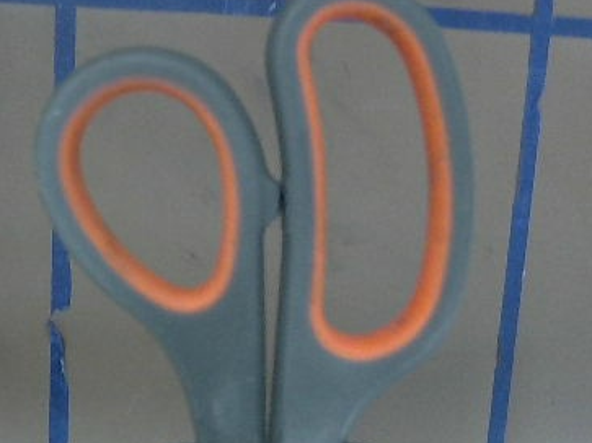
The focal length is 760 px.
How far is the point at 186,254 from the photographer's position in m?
0.383

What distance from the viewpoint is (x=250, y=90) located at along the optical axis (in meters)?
0.376

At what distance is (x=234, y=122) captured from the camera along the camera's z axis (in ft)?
0.472

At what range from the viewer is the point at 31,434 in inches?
15.07

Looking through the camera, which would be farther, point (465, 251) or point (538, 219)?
point (538, 219)

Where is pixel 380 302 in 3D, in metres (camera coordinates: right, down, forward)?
(0.044, 0.043, 0.409)

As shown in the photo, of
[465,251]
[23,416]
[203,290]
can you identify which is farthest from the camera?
[23,416]

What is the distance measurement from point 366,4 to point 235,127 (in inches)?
5.79

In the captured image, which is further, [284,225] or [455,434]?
[455,434]

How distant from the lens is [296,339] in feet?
0.475

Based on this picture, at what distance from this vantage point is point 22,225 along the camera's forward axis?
1.196ft

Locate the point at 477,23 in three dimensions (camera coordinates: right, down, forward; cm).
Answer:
(9.0, -10.0, 39.4)

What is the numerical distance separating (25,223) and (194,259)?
8.7 cm

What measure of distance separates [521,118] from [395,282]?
107 millimetres

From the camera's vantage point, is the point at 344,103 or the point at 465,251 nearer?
the point at 465,251

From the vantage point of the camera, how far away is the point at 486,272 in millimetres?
418

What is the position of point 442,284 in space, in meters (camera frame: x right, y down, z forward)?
(0.063, 0.027, 0.339)

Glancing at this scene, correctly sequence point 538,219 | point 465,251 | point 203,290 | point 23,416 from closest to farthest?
point 203,290 → point 465,251 → point 23,416 → point 538,219

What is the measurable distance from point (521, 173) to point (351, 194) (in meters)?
0.091

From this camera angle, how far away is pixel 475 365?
1.395 ft

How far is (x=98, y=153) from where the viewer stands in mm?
366

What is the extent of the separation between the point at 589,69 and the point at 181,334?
33.3 centimetres

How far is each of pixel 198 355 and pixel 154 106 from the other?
0.804ft
